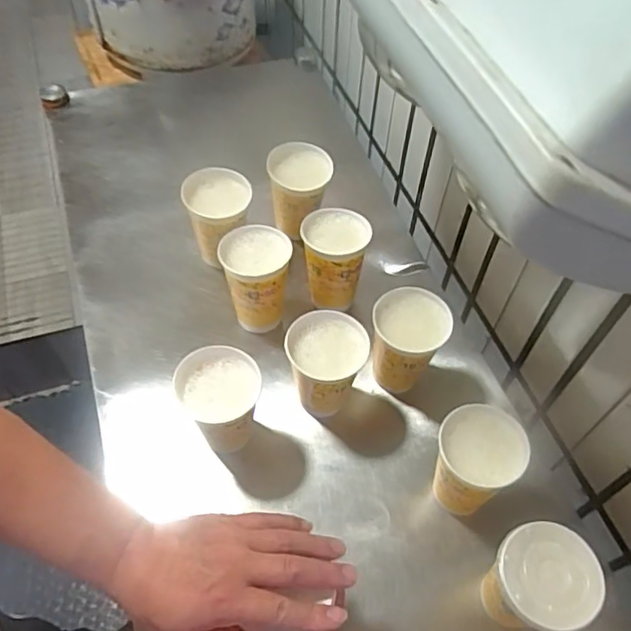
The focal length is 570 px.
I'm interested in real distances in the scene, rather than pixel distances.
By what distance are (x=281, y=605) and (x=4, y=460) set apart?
20.4 cm

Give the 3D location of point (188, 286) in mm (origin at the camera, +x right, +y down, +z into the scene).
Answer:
(-154, -31, 711)

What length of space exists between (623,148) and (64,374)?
136.9 cm

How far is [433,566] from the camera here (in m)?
0.52

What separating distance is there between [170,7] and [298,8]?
0.30 meters

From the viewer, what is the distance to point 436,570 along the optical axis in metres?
0.52

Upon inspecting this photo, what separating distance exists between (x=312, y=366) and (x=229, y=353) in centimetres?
7.9

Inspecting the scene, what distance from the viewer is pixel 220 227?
654 mm

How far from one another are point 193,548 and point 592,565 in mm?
297

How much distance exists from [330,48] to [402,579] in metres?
1.01

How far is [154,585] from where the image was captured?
1.220 ft

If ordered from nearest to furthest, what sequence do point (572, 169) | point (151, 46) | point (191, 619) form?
point (572, 169) → point (191, 619) → point (151, 46)

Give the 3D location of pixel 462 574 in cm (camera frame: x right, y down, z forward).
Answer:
(13.7, 24.2, 51.0)

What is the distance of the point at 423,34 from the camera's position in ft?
0.87

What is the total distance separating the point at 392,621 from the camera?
0.49m

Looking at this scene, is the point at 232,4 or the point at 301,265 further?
the point at 232,4

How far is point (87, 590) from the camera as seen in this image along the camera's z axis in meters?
1.19

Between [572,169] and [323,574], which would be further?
[323,574]

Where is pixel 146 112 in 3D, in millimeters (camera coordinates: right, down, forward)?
(-259, -306, 923)

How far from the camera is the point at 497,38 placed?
282 mm

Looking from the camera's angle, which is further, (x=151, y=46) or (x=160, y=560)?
(x=151, y=46)

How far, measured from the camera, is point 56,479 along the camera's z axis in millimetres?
379

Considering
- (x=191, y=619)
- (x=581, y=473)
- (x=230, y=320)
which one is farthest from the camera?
(x=230, y=320)
